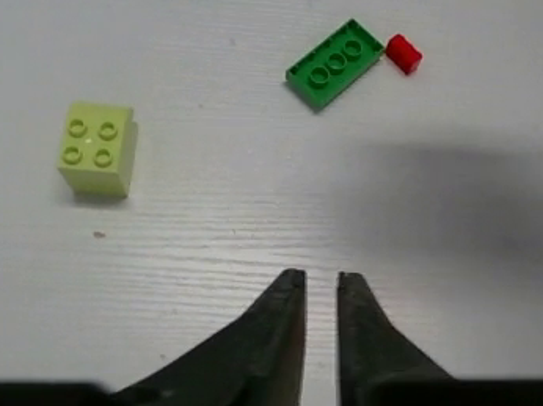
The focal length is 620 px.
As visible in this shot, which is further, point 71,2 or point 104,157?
point 71,2

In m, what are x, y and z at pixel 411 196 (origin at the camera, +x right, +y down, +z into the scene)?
(0.091, -0.004, 0.390)

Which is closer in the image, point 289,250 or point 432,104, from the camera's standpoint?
point 289,250

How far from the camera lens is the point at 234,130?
1.303 ft

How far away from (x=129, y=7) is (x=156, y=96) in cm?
6.9

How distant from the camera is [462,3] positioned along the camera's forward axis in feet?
1.45

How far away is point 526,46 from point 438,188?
138mm

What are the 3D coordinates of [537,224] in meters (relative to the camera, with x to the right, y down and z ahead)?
(0.175, 0.014, 0.389)

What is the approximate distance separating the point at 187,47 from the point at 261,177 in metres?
0.10

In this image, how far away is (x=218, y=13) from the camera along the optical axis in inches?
16.74

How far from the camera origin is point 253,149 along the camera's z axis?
394 mm

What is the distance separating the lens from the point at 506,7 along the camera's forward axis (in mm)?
445

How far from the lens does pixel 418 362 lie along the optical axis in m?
0.09

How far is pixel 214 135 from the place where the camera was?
1.297 feet

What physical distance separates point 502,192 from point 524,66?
102 millimetres

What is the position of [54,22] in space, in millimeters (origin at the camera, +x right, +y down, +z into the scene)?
(-138, -116, 415)

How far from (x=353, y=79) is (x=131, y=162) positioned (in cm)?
15.2

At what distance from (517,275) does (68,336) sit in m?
0.27

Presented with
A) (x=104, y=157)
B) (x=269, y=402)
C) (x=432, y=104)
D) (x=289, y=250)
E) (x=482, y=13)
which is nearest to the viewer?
(x=269, y=402)

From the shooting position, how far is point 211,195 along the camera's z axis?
38.2 centimetres

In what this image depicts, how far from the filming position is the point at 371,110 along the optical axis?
40.8 cm

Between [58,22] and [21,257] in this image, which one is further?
[58,22]

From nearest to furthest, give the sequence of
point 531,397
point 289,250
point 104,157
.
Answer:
point 531,397 < point 104,157 < point 289,250
